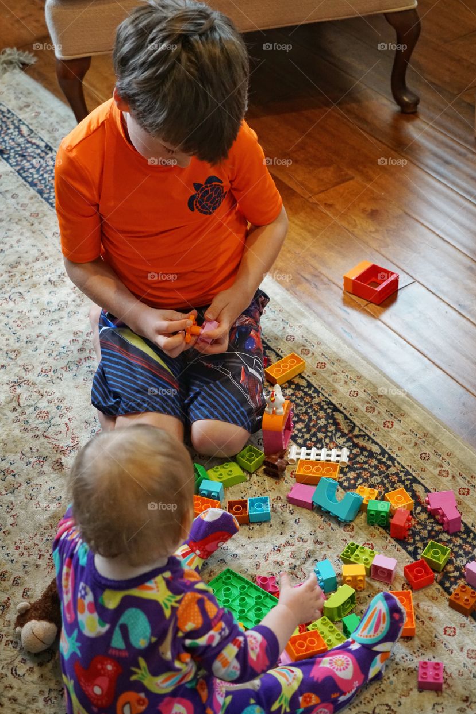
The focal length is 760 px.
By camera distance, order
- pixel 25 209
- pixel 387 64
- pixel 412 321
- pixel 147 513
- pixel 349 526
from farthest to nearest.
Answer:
pixel 387 64, pixel 25 209, pixel 412 321, pixel 349 526, pixel 147 513

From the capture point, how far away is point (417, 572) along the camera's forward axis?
1.11 meters

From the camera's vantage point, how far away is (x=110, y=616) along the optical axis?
2.59 ft

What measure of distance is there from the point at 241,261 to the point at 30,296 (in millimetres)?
541

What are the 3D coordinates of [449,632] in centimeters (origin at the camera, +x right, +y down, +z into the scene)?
(29, 38, 105)

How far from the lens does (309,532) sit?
1178mm

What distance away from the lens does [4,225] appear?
1773 mm

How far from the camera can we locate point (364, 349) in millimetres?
1458

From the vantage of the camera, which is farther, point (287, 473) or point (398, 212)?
point (398, 212)

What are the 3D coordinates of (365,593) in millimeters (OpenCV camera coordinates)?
(184, 343, 1102)

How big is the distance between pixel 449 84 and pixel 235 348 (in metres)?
1.21

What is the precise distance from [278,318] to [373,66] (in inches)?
41.1

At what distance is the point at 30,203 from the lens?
1823 mm

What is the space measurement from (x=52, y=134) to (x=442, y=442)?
1.33 m

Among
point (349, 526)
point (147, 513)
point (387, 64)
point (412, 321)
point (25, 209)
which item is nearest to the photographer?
point (147, 513)

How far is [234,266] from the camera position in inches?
51.3

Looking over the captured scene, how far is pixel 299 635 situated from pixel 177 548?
1.04 feet

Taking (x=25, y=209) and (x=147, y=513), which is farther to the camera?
(x=25, y=209)

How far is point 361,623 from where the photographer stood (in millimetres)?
1003

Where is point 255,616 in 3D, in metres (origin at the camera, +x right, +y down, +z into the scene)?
(0.02, 0.36, 1.07)

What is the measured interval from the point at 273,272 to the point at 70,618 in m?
0.95

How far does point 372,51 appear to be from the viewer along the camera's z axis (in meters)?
2.23

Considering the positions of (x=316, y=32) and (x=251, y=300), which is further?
(x=316, y=32)
